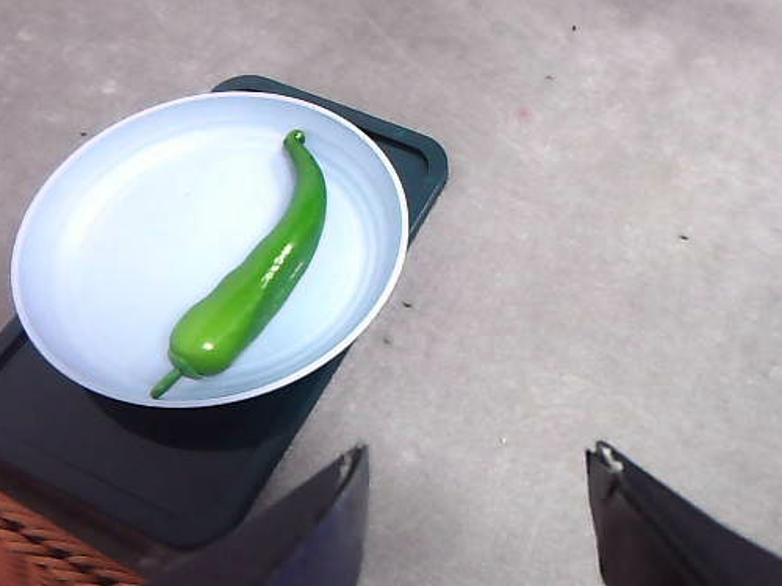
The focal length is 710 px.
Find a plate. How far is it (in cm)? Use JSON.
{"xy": [168, 197], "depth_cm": 40.6}
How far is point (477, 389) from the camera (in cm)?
36.5
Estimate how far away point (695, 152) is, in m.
0.45
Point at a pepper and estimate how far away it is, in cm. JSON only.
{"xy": [227, 319], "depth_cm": 34.3}
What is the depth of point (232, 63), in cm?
47.5
